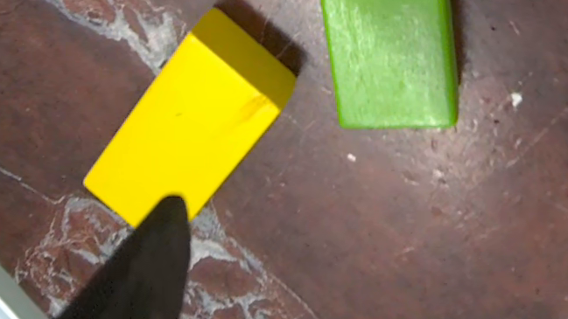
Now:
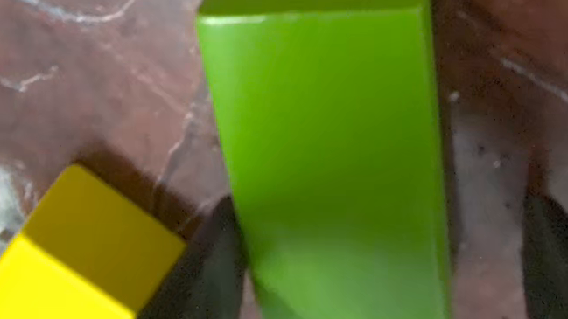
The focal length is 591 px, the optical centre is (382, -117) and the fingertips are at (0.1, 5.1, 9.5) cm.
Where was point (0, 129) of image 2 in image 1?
out of view
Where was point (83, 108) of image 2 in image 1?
out of view
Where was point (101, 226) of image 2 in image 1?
[234, 41]
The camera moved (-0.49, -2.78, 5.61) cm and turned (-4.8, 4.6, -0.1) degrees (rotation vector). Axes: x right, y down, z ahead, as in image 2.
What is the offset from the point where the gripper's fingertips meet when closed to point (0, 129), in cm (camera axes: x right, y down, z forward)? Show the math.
Same point in image 1: out of view, so can't triangulate
Depth by eye ≈ 10.4 cm
Right of the camera ≈ -6.7 cm
Down from the camera ≈ 4.1 cm
From the fingertips = (right, down, depth) − fingertips = (-6.7, 4.1, 10.4) − (0.1, 5.1, 9.5) = (-6.8, -1.0, 0.9) cm
Would the fingertips close on that exact spot? no
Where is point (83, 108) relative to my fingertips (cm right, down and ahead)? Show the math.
Same point in image 1: out of view, so can't triangulate
Depth by eye ≈ 10.0 cm
Right of the camera ≈ -5.1 cm
Down from the camera ≈ 3.6 cm
From the fingertips = (right, down, depth) − fingertips = (-5.1, 3.6, 10.0) − (0.1, 5.1, 9.5) = (-5.2, -1.5, 0.5) cm
Would the fingertips close on that exact spot? no
